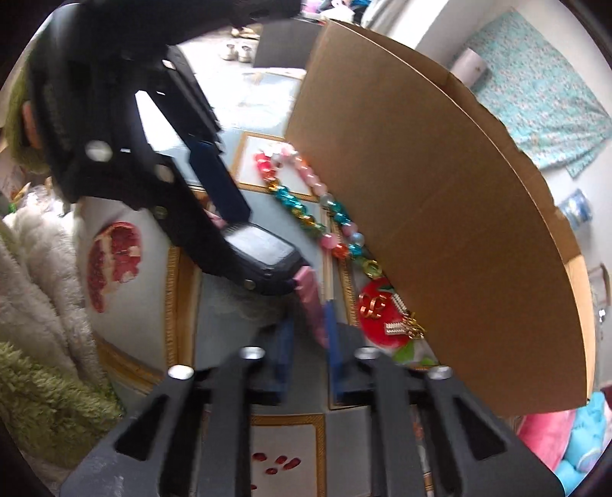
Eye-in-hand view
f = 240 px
Operator: If I'm looking through this camera, how far away is the surface at column 482, row 93? Report lengths in m. Tell me briefly.
Robot: Around 1.169 meters.
